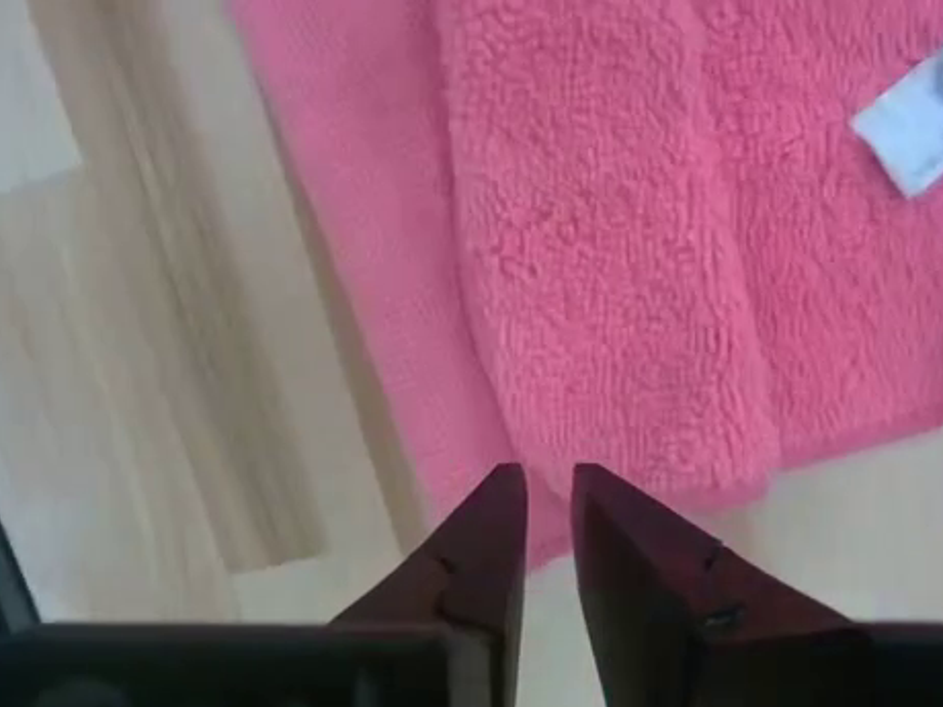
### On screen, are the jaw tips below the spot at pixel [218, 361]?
yes

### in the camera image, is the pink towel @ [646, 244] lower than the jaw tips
no

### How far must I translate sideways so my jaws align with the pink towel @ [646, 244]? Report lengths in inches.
0.9 to the right

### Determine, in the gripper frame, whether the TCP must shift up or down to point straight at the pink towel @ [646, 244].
up

